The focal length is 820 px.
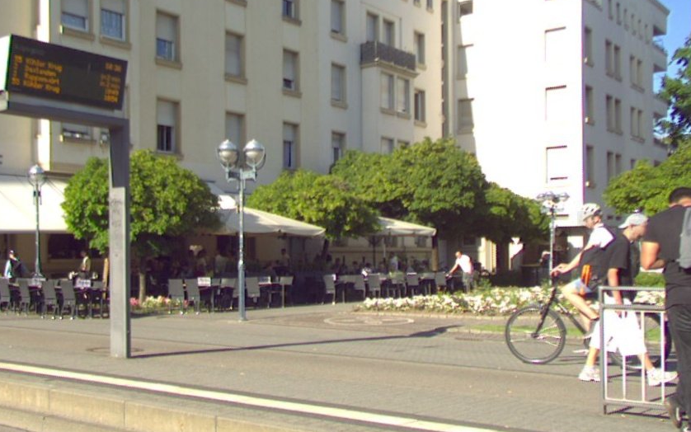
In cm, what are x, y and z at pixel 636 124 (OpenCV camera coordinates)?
(1855, -571, 5645)

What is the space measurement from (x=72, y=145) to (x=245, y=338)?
15.0 metres

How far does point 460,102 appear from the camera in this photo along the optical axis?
51.8m

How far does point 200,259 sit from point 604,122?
3014 centimetres

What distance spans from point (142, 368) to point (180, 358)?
1350mm

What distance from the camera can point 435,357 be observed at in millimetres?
10753

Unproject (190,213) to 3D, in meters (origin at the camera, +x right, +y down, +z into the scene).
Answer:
(-4.11, -0.07, 21.39)

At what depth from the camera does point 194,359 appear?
383 inches

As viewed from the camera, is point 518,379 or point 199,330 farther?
point 199,330

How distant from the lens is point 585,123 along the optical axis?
48.1m

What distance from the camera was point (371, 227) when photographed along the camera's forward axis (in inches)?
1135

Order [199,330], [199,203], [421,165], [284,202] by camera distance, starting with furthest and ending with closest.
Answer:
[421,165] > [284,202] > [199,203] > [199,330]

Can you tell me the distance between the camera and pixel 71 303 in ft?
58.8

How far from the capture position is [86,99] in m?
9.13

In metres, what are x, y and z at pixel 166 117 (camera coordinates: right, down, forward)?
(-6.97, -3.75, 31.56)

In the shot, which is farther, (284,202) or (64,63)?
(284,202)

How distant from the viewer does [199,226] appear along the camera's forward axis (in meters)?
22.6

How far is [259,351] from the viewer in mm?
11201

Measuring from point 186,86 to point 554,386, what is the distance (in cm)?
2623

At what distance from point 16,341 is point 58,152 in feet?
49.1

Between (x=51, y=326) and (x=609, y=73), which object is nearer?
(x=51, y=326)

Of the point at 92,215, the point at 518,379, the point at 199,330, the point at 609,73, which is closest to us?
the point at 518,379

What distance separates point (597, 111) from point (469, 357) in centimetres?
4152
